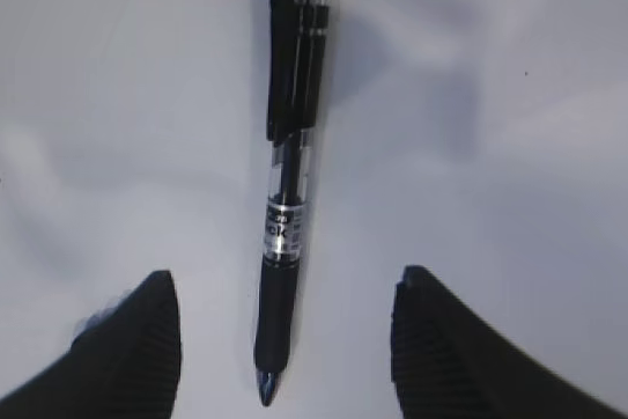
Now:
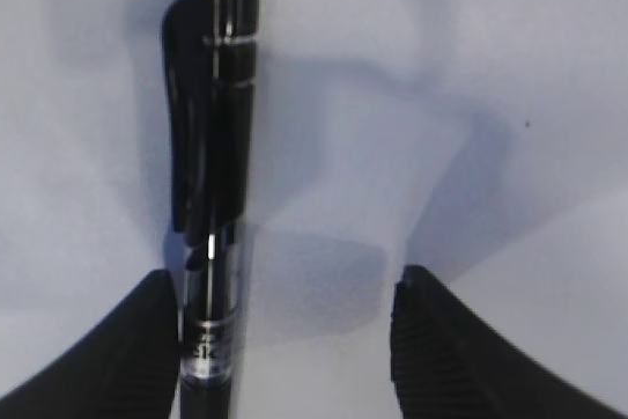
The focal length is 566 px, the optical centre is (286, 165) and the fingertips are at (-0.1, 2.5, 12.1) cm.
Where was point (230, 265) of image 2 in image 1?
[303, 166]
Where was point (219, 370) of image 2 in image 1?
[287, 249]
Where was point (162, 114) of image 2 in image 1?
[266, 57]
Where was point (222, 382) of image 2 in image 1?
[290, 260]
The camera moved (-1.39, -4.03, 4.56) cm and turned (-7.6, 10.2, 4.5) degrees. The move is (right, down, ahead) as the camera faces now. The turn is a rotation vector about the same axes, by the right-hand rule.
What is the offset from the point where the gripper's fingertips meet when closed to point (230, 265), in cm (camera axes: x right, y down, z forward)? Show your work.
Match in image 1: (303, 166)
Lens distortion: small
With the camera's turn undone = (303, 166) rotated by (7.6, -10.2, -4.5) degrees = (198, 93)
Parallax in y = 93 - 265 = -172 px
Pixels from centre = 93 - 165 = -72 px
Depth = (focal length × move down - pixels from centre × move ahead) / parallax = (566 × (-4.03) - (-72) × 4.56) / (-172) = (-2280.98 - (-328.32)) / (-172) = -1952.66 / (-172) = 11.4 cm
Right of the camera = (x - centre x) × depth / focal length = (230 - 286) × 11.4 / 566 = -1.1 cm
Down from the camera = (y - centre y) × depth / focal length = (265 - 165) × 11.4 / 566 = 2.0 cm
Offset = (right, down, depth) - fingertips = (-1.1, 2.0, 11.4) - (-0.1, 2.5, 12.1) = (-1.0, -0.5, -0.7) cm
Is that point where the fingertips would close? yes
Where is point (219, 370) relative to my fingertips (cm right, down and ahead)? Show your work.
Match in image 1: (287, 249)
Lens distortion: small
With the camera's turn undone = (287, 249) rotated by (7.6, -10.2, -4.5) degrees = (189, 178)
Parallax in y = 178 - 370 = -192 px
Pixels from centre = 178 - 165 = 13 px
Depth = (focal length × move down - pixels from centre × move ahead) / parallax = (566 × (-4.03) - 13 × 4.56) / (-192) = (-2280.98 - 59.28) / (-192) = -2340.26 / (-192) = 12.2 cm
Right of the camera = (x - centre x) × depth / focal length = (219 - 286) × 12.2 / 566 = -1.4 cm
Down from the camera = (y - centre y) × depth / focal length = (370 - 165) × 12.2 / 566 = 4.4 cm
Offset = (right, down, depth) - fingertips = (-1.4, 4.4, 12.2) - (-0.1, 2.5, 12.1) = (-1.3, 1.9, 0.1) cm
Is that point where the fingertips would close? maybe
